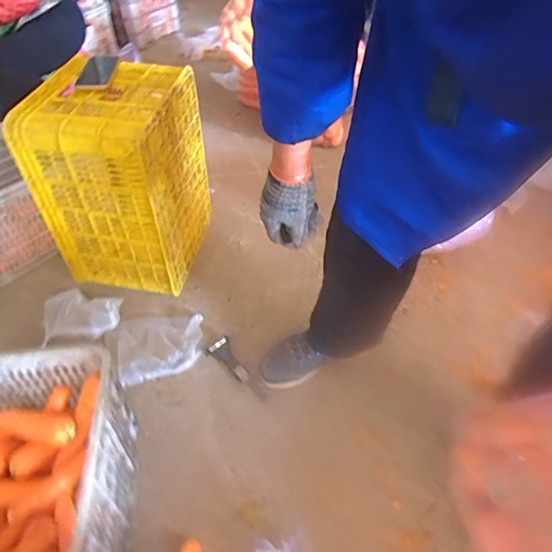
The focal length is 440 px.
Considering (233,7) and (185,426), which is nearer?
(185,426)

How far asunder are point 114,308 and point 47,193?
35.8 cm

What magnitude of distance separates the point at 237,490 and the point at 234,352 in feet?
1.000

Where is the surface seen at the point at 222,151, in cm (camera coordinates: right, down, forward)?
(-21.3, -49.5, 170.4)

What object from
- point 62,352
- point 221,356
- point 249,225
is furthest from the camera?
point 249,225

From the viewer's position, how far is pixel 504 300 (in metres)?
1.176

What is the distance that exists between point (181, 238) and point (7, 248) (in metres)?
0.509

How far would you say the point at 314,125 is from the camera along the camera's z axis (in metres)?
0.499

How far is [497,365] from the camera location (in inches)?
41.22

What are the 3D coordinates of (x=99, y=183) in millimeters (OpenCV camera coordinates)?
(-382, -202, 930)

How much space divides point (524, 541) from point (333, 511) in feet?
1.782

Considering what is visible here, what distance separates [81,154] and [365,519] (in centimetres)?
91.8

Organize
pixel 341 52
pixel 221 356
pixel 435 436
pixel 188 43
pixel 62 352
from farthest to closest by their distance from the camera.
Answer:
1. pixel 188 43
2. pixel 221 356
3. pixel 435 436
4. pixel 62 352
5. pixel 341 52

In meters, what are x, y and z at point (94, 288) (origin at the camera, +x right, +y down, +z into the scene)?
(-0.511, 0.032, 1.233)

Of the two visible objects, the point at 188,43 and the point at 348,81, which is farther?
the point at 188,43

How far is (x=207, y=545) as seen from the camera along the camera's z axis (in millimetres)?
854

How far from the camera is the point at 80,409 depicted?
0.810 meters

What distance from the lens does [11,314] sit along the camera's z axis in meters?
1.324

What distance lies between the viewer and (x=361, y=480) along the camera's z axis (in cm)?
94.4

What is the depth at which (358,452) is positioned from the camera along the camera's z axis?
38.32 inches

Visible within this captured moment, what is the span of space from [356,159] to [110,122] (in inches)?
20.87

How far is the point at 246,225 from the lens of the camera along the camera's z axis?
4.718ft

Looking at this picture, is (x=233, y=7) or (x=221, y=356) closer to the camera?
(x=221, y=356)
